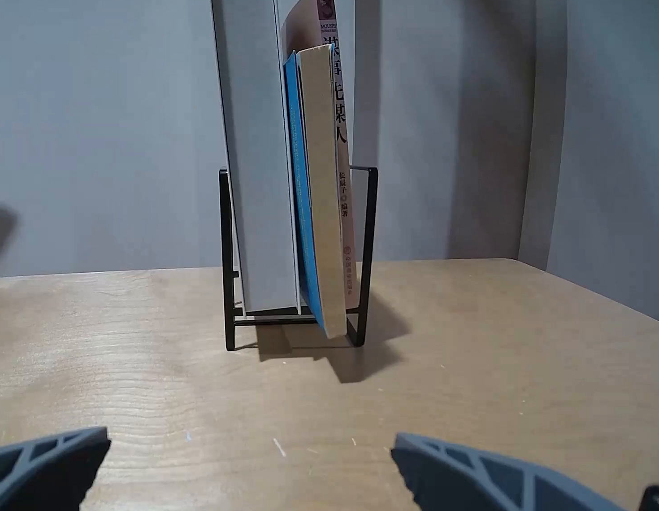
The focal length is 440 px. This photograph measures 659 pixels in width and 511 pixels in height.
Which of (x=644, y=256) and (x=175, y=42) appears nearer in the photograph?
(x=175, y=42)

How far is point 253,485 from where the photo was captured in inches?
7.58

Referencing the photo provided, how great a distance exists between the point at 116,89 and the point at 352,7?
2.615ft

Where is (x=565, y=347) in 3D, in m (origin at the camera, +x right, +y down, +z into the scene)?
(0.200, 0.074, 0.374)

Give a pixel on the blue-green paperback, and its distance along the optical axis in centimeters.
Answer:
(302, 192), 27.0 centimeters

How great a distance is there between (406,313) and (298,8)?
0.920 feet

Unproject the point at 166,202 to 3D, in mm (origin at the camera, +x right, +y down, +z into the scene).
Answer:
(-565, -198, 1500)

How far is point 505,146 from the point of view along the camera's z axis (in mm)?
1797

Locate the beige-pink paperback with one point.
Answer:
[338,54]

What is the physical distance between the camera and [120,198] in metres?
1.46

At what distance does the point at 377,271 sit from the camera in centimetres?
59.4

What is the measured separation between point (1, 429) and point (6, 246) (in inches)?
59.78

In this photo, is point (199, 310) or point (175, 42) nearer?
point (199, 310)

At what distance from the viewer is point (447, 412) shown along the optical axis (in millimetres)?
269

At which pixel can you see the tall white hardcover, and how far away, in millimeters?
(250,117), 273 millimeters

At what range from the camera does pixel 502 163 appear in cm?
180.9

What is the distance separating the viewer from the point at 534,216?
1799 mm

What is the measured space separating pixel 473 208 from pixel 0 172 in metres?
1.77

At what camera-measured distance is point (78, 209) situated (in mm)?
1425

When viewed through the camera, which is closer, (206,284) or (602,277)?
(206,284)
